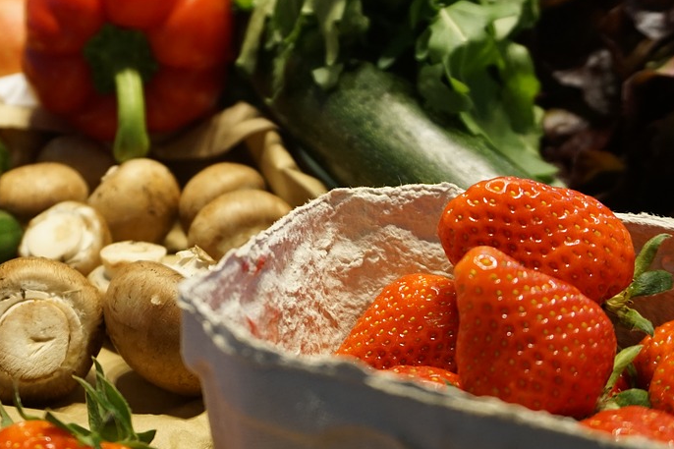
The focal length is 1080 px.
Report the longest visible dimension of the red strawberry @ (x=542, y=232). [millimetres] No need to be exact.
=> About 46 millimetres
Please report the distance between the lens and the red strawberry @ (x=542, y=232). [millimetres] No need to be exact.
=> About 257 millimetres
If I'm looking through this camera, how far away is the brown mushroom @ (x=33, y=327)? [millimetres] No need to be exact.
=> About 328 millimetres
